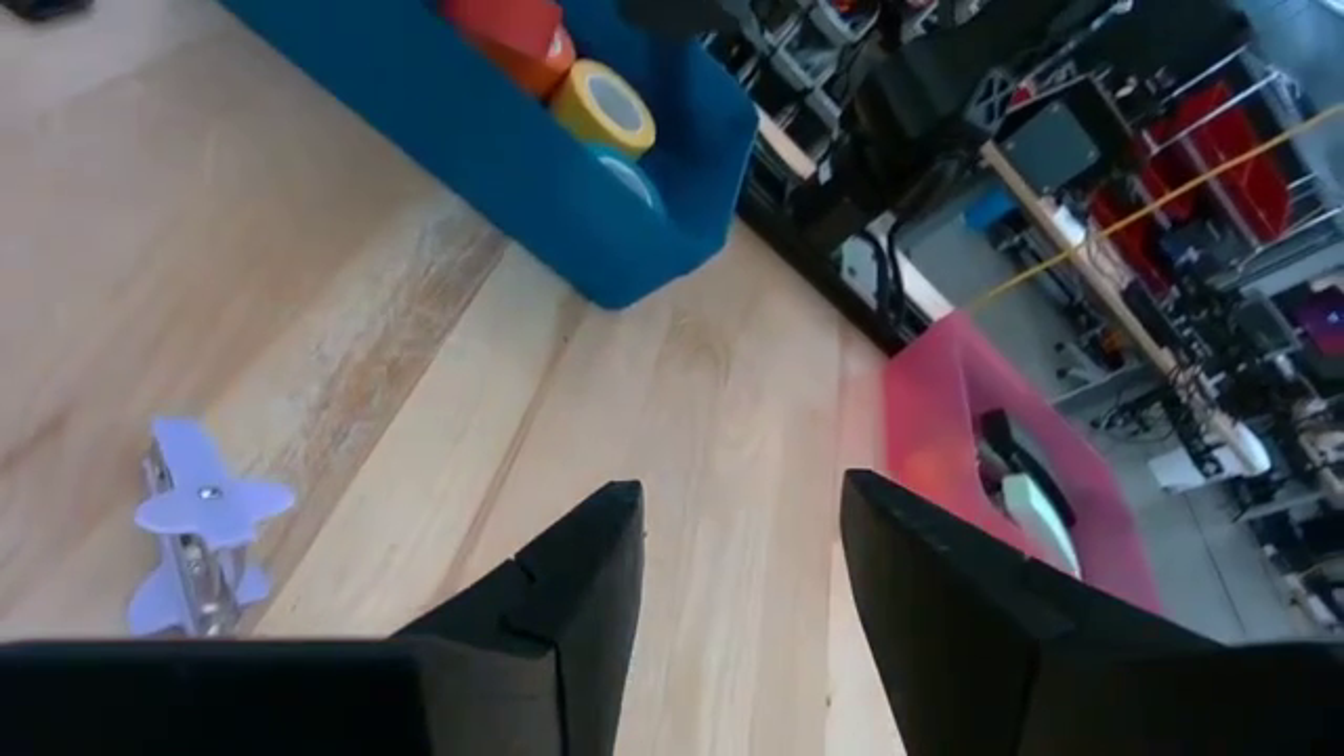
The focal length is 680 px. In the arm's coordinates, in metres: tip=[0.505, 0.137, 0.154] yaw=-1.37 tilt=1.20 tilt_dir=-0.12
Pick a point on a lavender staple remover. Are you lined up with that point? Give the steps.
Lavender staple remover: pixel (200, 528)
Where the gripper would land if lowered vertically: (388, 713)
Gap right in the image ≈ -0.067 m
Gap up in the image ≈ 0.018 m
Image right, in the arm's axes = (cos(yaw), sin(yaw)) = (cos(-1.37), sin(-1.37)) = (0.199, -0.980)
Image up, in the arm's axes = (-sin(yaw), cos(yaw)) = (0.980, 0.199)
Move = gap right × image right + gap up × image up = -0.067 × (0.199, -0.980) + 0.018 × (0.980, 0.199) = (0.004, 0.069) m
Target = tip + move = (0.505, 0.137) + (0.004, 0.069) = (0.509, 0.206) m
Length of the move = √(0.004² + 0.069²) = 0.069 m
Lined up (within 0.02 m)? 0.069 ≥ 0.02, so no
